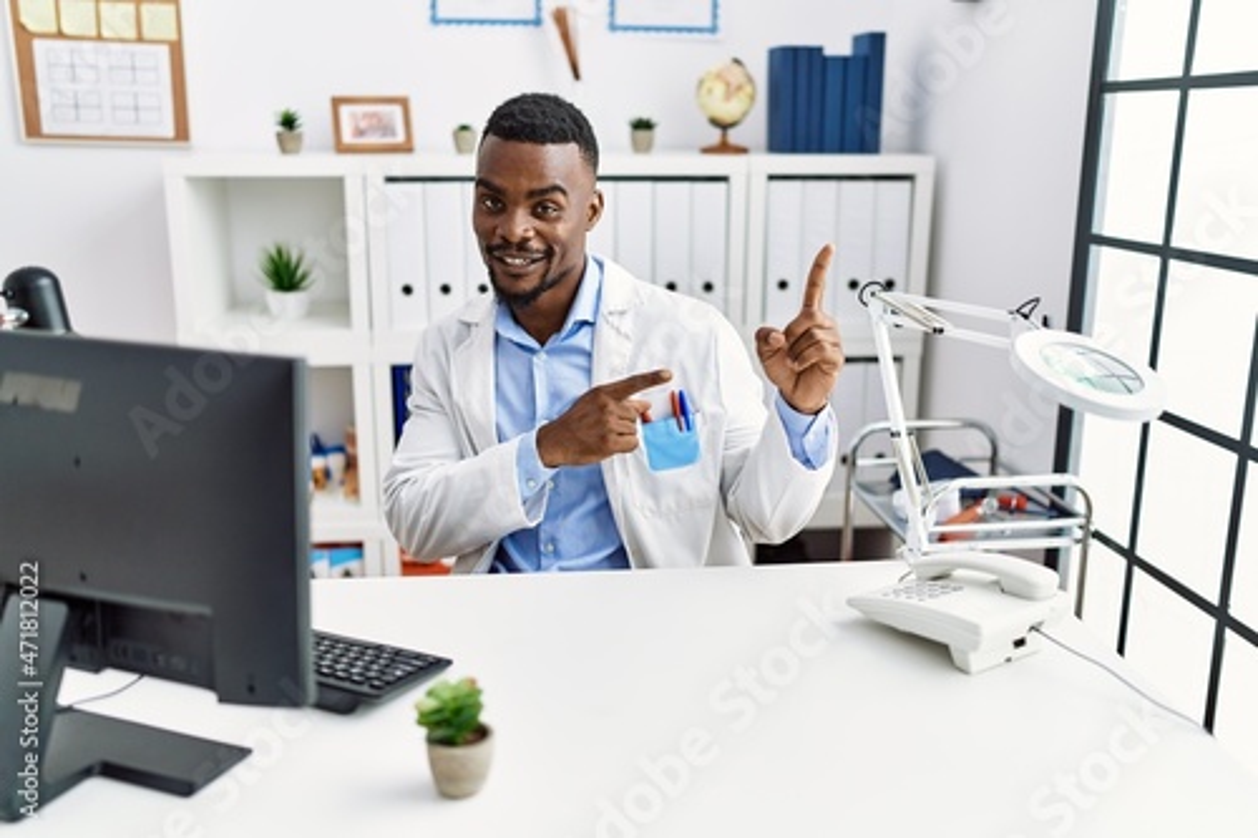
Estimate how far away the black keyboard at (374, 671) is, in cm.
126.6
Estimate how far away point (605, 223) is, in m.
2.71
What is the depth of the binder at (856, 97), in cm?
279.5
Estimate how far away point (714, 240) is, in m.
2.75
